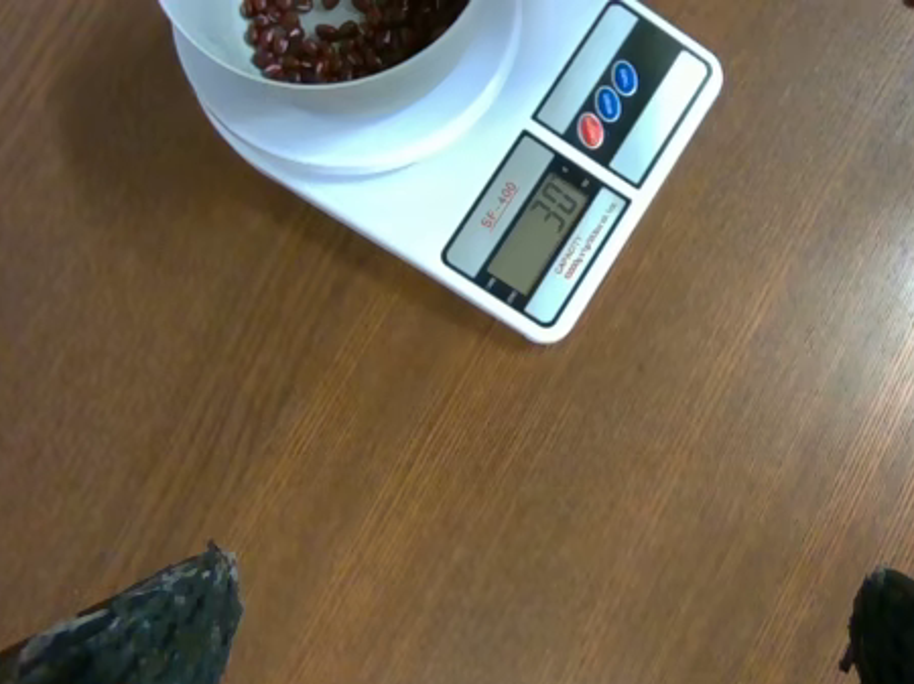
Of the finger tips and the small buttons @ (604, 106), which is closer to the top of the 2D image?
The small buttons @ (604, 106) is closer to the top edge than the finger tips.

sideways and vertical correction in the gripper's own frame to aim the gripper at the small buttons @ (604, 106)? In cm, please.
Go 2.1 centimeters to the right and 4.8 centimeters up.

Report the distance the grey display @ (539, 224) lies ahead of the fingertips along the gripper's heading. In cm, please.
Still 20.8 centimeters.

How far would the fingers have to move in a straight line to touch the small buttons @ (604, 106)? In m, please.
About 0.242 meters straight-line.

